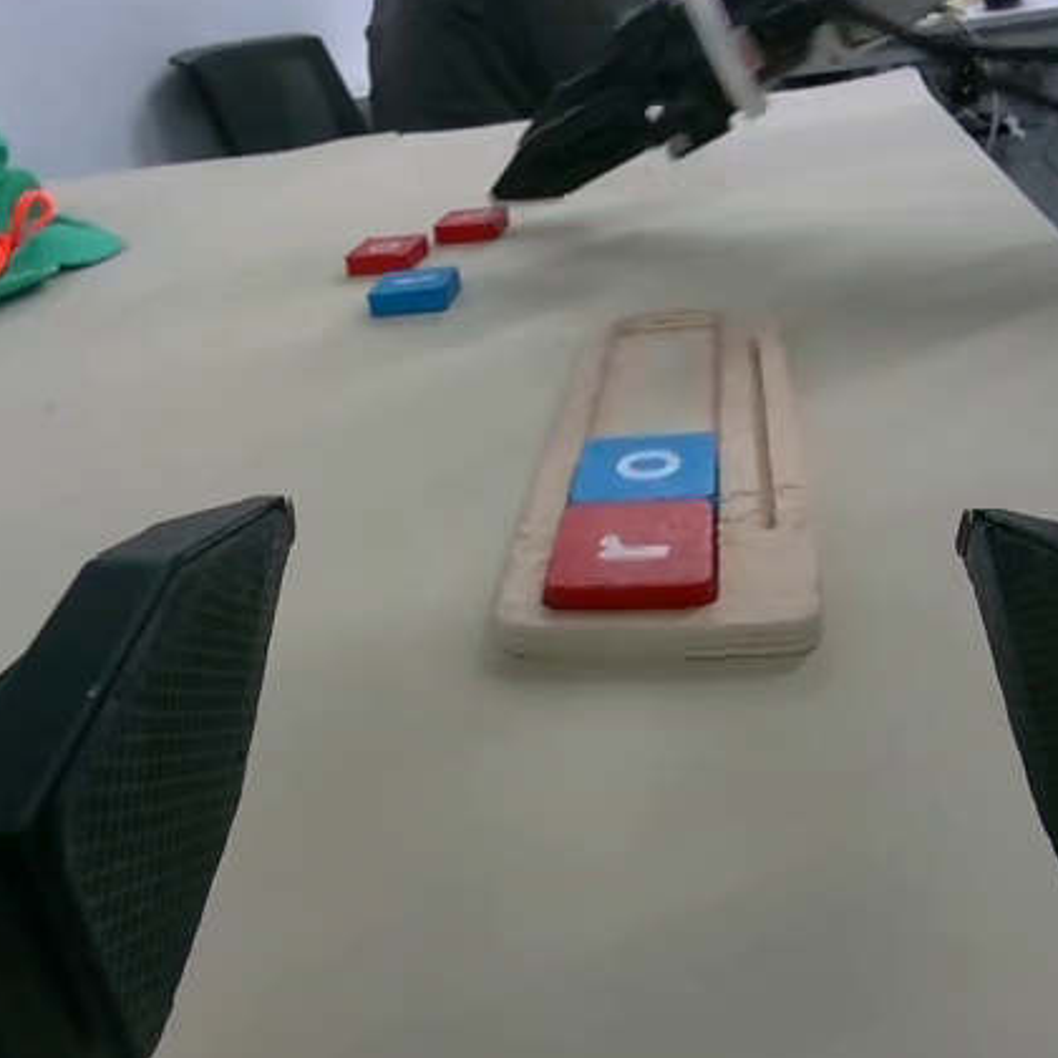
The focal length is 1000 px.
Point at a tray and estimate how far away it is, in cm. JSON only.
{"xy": [767, 565], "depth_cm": 18.3}
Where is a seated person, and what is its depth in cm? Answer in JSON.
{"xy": [492, 3], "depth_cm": 94.5}
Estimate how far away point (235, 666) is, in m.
0.086
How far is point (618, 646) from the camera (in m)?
0.175
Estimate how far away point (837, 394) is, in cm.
25.4
